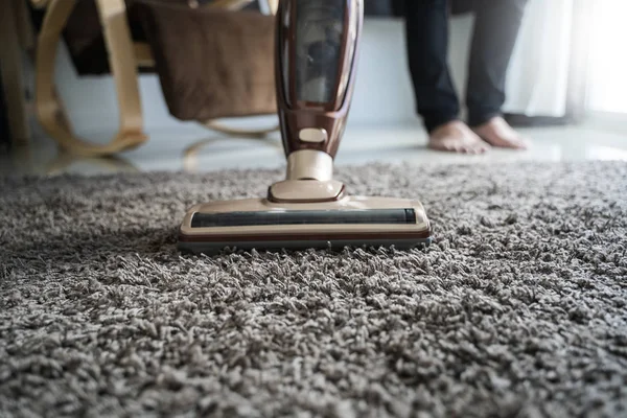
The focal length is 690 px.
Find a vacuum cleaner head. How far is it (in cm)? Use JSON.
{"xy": [304, 224], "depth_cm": 68.9}
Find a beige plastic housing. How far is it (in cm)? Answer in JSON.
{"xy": [304, 230], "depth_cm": 68.5}
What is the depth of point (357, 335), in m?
0.528
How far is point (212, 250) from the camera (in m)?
0.698
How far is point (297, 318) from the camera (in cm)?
55.7
